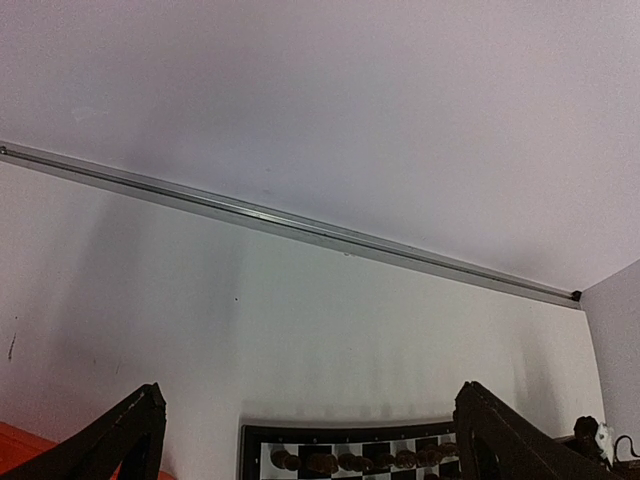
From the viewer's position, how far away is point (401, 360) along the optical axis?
0.356m

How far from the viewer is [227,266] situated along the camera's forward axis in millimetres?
336

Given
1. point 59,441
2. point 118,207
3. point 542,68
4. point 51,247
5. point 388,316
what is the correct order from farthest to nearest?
1. point 388,316
2. point 118,207
3. point 51,247
4. point 542,68
5. point 59,441

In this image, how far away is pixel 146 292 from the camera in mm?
288

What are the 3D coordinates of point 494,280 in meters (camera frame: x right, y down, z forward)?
(0.309, 0.078, 0.514)

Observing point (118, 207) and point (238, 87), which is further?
point (118, 207)

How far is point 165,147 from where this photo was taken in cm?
33.1

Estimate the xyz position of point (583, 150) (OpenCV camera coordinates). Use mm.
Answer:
(316, -97, 299)

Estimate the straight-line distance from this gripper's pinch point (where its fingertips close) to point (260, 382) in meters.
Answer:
0.216

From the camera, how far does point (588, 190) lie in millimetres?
352

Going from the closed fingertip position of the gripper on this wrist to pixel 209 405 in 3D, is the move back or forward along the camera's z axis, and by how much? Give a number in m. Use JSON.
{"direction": "forward", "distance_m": 0.166}

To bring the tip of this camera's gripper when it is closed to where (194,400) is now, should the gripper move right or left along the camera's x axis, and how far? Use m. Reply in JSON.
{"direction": "left", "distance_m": 0.099}

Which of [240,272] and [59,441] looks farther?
[240,272]

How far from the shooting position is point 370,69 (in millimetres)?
256

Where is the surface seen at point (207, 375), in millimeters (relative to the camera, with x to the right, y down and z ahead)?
(-91, 124, 273)

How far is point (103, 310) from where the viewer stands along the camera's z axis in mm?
262

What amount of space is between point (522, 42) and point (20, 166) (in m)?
0.519

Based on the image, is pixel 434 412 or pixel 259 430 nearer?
pixel 259 430

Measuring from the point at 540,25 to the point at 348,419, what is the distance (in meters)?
0.395

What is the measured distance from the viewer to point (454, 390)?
36.0 cm

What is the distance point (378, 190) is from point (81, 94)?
33.8cm

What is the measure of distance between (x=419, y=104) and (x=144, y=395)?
0.296 m

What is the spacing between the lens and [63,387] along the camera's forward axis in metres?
0.213

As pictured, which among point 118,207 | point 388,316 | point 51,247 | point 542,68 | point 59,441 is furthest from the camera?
point 388,316

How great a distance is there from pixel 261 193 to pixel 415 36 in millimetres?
239

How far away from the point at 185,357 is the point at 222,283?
8.3 centimetres

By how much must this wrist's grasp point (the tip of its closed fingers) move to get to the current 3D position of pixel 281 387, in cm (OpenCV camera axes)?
(-2.7, 8.9, 19.9)
